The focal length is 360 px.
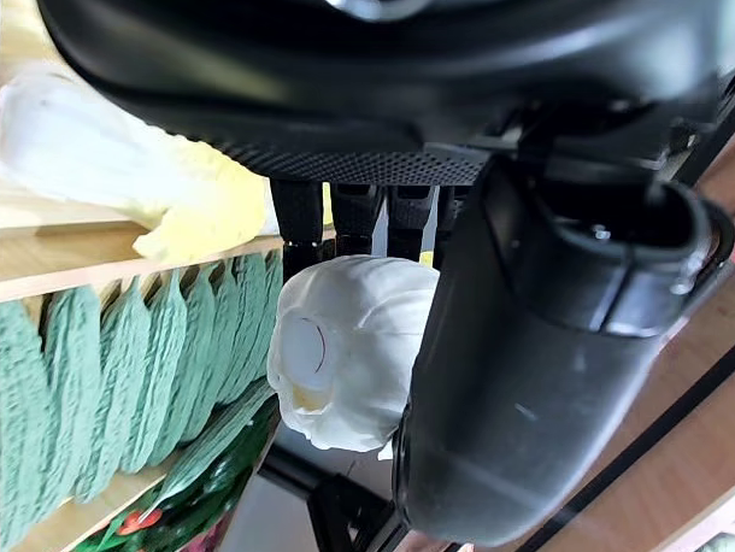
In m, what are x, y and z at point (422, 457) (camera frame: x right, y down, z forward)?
(0.011, 0.035, 0.068)

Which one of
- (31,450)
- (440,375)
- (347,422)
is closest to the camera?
(440,375)

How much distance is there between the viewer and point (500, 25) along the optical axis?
3.9 centimetres

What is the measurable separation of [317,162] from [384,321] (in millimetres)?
42

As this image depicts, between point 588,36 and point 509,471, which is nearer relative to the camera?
point 588,36

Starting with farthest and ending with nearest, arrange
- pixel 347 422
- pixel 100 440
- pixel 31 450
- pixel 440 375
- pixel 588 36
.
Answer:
pixel 100 440 → pixel 31 450 → pixel 347 422 → pixel 440 375 → pixel 588 36

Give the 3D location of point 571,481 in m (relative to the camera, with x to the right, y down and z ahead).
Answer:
(0.035, 0.035, 0.059)

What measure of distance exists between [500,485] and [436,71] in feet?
0.212

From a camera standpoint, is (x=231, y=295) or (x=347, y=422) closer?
(x=347, y=422)

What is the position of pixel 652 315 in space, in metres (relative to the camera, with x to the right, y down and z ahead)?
(0.035, 0.005, 0.042)

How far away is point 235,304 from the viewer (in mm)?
460

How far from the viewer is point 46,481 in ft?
1.103

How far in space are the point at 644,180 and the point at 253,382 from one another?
690 millimetres

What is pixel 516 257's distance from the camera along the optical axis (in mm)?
45

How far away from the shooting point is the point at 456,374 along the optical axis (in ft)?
0.184

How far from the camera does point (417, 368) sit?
0.219 ft

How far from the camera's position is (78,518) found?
43.4 centimetres

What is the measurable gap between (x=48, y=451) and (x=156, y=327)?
0.130m

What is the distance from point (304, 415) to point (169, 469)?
0.546m

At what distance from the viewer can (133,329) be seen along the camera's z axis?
341 mm

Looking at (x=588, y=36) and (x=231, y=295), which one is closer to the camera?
(x=588, y=36)

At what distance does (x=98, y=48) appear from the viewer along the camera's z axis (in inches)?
1.92
